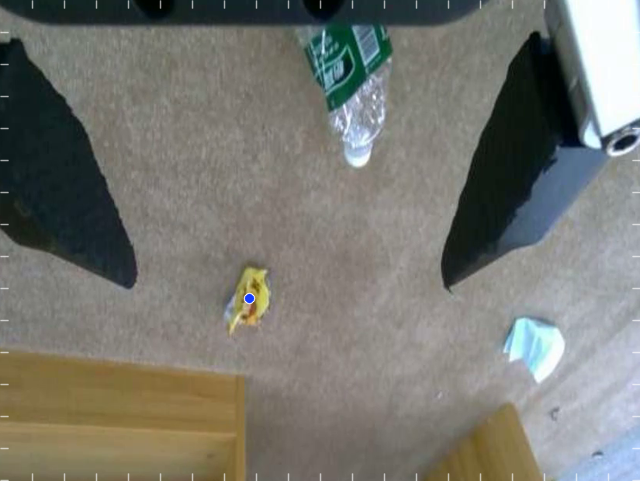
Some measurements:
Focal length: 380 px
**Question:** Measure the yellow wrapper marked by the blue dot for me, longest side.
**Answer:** Probably 3.5 inches.

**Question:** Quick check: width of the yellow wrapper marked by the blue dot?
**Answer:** Looks like 2.0 inches.

